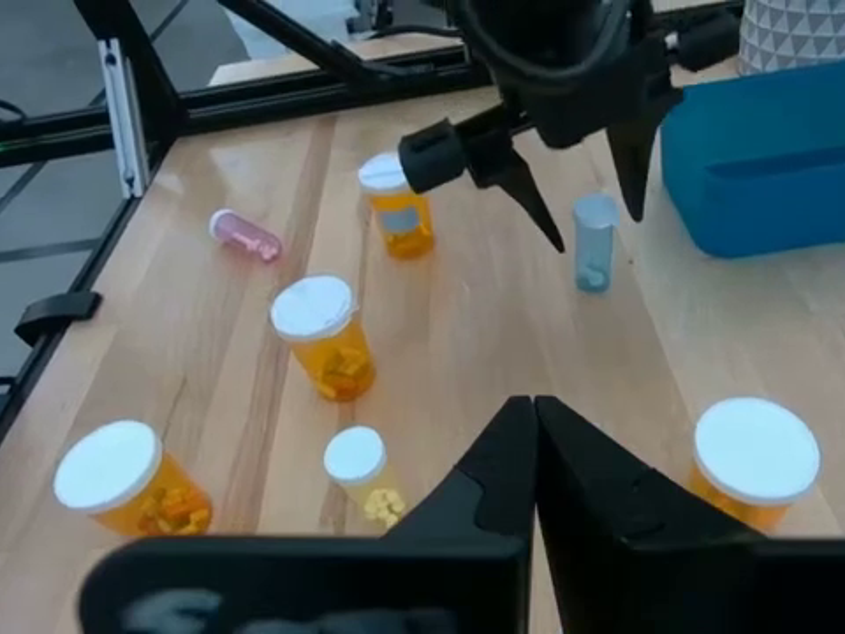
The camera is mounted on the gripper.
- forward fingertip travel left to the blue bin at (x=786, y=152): 37.0 centimeters
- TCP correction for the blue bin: right: 23.4 centimeters, up: 2.2 centimeters
